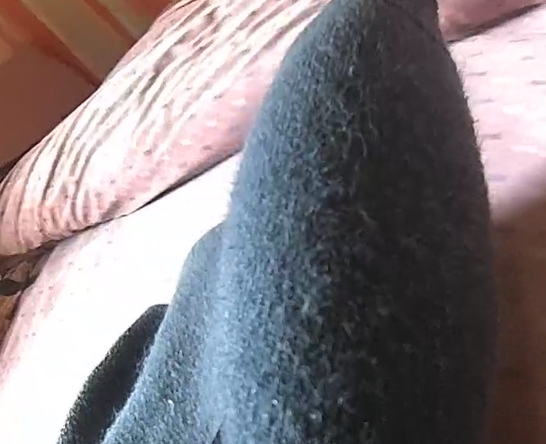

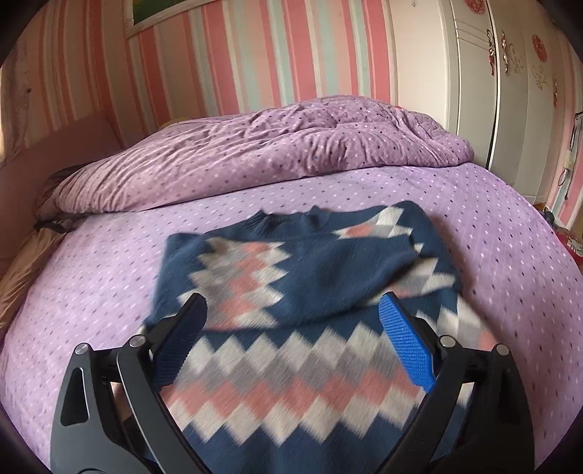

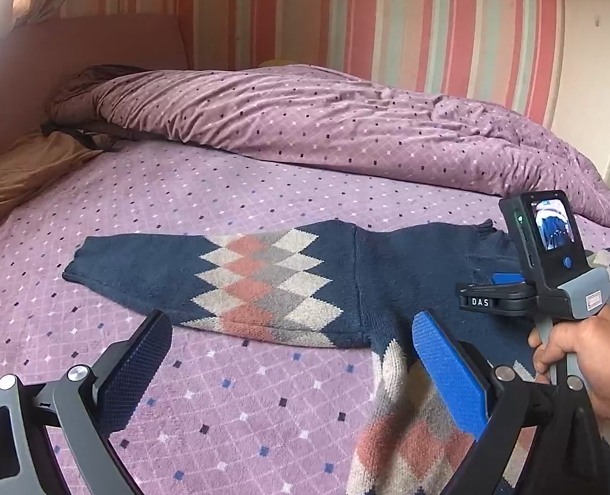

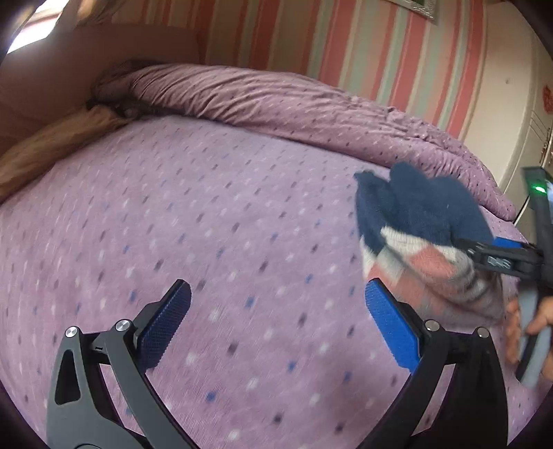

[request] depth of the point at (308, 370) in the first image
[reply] 8.3 cm
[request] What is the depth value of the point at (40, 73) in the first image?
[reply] 170.9 cm
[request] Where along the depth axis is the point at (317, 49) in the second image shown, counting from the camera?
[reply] 106.6 cm
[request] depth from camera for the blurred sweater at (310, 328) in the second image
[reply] 27.6 cm
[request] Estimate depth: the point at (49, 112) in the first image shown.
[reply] 166.8 cm
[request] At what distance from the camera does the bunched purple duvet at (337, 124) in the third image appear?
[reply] 59.5 cm
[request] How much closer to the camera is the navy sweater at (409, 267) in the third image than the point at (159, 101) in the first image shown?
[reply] 32.4 cm
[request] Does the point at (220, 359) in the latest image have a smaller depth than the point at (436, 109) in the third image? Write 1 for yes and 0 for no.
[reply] 1
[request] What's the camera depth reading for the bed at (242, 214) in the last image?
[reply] 29.7 cm
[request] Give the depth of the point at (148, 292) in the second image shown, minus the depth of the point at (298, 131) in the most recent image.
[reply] -20.2 cm
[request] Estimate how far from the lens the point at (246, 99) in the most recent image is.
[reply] 55.6 cm
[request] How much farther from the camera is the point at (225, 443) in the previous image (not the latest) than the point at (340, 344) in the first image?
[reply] 10.7 cm
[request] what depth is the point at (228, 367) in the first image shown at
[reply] 9.6 cm
